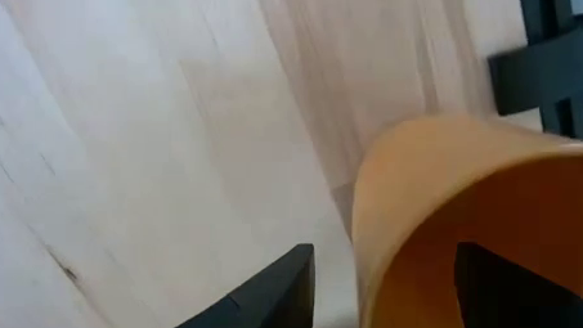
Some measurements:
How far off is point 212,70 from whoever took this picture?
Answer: Around 0.167m.
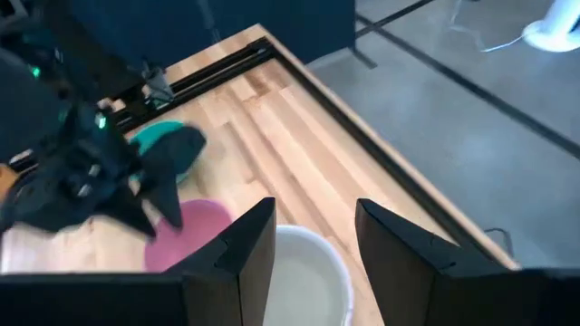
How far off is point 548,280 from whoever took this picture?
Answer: Around 0.037m.
